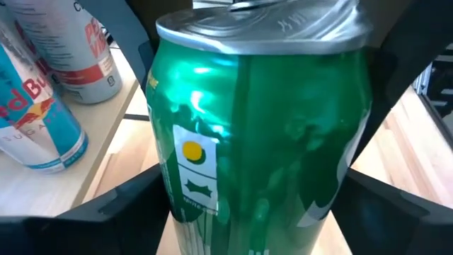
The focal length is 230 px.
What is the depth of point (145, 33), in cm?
7.7
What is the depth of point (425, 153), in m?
0.403
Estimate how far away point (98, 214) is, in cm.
5.8
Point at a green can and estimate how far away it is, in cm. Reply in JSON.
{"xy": [262, 142], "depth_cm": 5.6}
